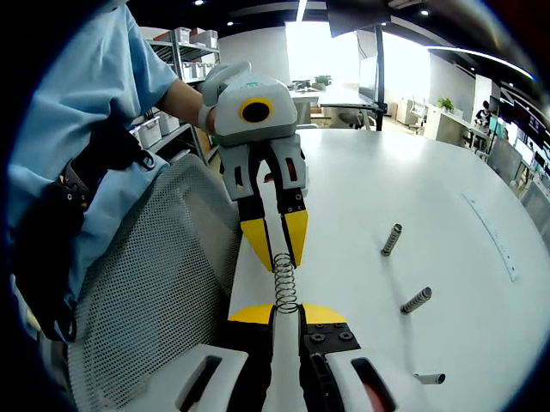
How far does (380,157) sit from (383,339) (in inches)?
18.90

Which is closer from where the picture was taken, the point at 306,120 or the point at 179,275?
the point at 179,275

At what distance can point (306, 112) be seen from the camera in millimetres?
2132

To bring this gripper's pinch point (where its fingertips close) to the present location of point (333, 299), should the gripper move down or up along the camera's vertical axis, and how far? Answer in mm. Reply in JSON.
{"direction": "down", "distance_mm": 42}

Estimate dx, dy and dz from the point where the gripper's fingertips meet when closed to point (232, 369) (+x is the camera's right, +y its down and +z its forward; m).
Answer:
(-0.021, -0.011, -0.081)

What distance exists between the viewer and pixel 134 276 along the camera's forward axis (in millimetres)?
150

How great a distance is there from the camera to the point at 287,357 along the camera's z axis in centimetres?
16.3

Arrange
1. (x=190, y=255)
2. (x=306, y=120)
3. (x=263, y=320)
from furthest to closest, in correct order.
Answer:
(x=306, y=120) → (x=190, y=255) → (x=263, y=320)

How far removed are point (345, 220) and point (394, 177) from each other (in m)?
0.219

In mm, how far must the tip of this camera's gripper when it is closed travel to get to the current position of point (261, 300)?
108

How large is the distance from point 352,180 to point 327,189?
0.232ft

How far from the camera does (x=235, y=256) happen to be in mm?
319

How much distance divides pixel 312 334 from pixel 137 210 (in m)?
0.231

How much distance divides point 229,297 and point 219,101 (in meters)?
0.279

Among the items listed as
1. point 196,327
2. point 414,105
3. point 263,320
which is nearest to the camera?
point 263,320

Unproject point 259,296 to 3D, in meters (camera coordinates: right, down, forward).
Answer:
(-0.031, 0.102, 0.223)

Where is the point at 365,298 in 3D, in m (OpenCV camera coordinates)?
(0.107, 0.103, 0.204)

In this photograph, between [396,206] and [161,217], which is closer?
[161,217]

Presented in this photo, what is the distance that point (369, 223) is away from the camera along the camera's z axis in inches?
11.55

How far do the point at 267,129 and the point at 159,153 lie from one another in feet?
6.983

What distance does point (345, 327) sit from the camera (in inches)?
3.08

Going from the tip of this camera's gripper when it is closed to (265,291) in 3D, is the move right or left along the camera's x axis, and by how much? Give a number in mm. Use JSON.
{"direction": "left", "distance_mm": 27}

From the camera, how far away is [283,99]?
12.3 centimetres

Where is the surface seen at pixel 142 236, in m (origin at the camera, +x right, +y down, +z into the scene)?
(-0.175, 0.022, 0.176)

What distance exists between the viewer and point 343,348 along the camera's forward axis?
61mm

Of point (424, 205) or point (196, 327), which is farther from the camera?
point (424, 205)

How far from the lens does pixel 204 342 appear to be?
191mm
